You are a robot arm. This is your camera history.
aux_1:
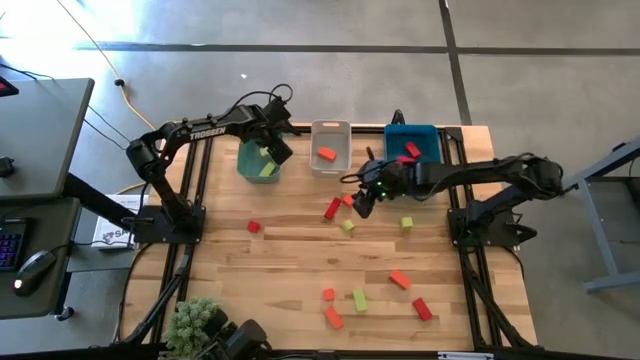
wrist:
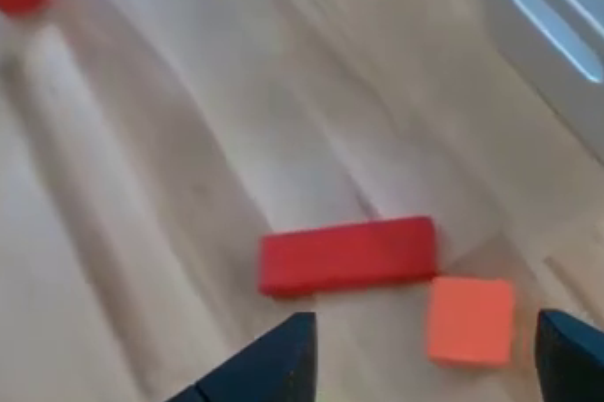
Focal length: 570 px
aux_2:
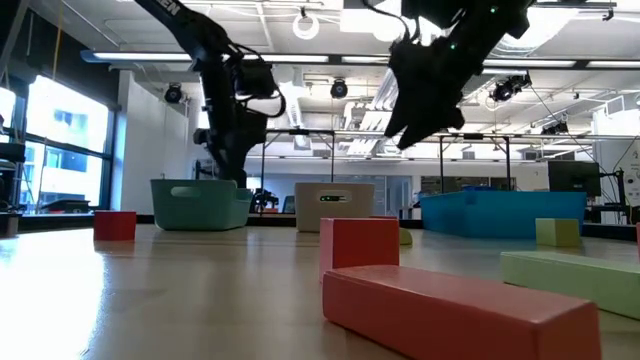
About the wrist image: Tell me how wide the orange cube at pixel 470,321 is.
0.031 m, roughly.
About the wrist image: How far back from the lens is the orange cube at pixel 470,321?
Close to 0.207 m.
